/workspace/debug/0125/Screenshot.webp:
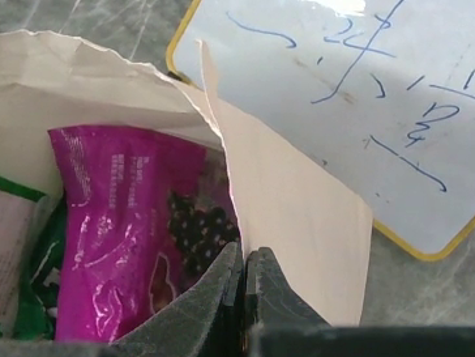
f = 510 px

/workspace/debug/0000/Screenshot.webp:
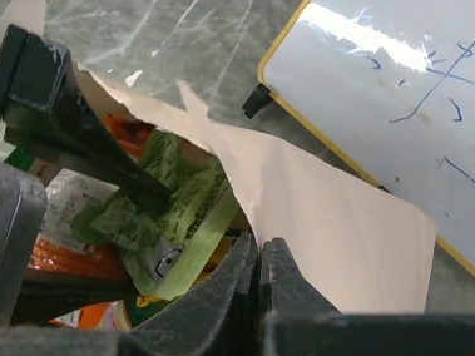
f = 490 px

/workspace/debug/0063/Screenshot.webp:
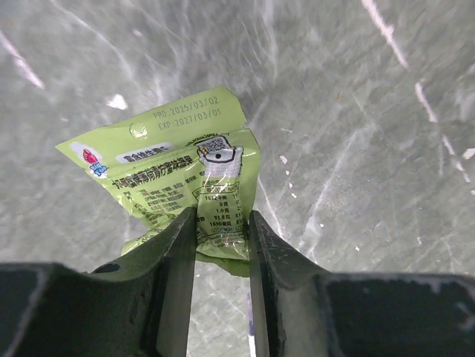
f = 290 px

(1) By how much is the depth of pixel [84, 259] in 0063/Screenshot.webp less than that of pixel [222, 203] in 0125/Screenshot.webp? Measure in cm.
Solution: 5.5 centimetres
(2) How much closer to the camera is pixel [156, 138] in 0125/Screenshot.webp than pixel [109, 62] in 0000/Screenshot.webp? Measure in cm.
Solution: 22.9 centimetres
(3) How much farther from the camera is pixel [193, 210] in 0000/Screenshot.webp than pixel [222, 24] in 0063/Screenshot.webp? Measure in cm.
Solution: 6.9 centimetres
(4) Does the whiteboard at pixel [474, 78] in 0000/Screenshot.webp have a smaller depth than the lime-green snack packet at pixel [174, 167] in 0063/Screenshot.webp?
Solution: no
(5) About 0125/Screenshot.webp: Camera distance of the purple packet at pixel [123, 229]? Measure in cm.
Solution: 29.3 centimetres
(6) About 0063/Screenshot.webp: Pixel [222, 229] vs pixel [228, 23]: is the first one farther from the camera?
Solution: no
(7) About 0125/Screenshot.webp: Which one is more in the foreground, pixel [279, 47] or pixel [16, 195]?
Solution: pixel [16, 195]
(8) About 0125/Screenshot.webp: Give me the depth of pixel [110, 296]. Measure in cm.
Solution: 28.5 centimetres
